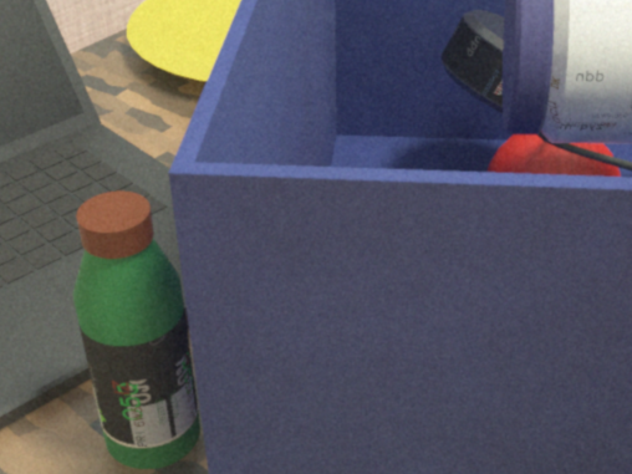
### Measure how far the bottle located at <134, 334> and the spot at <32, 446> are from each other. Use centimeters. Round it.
11 centimetres

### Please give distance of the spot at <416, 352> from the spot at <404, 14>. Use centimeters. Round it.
40 centimetres

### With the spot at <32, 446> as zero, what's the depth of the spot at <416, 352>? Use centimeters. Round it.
-19 centimetres

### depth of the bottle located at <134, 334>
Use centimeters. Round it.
41 centimetres

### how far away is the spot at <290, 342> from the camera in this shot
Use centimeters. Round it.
29 centimetres

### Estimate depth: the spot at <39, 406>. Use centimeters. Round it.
49 centimetres

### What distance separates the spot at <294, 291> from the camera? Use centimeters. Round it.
28 centimetres

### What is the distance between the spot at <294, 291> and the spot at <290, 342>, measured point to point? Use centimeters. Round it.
2 centimetres

